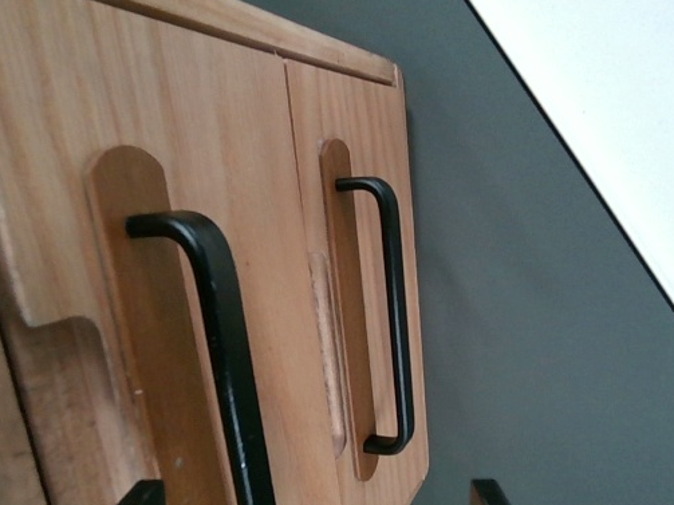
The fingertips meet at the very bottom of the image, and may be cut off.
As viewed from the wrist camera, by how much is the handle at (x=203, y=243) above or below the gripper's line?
0.073 m up
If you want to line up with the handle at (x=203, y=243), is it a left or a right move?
Left
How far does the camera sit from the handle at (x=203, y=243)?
0.154 m
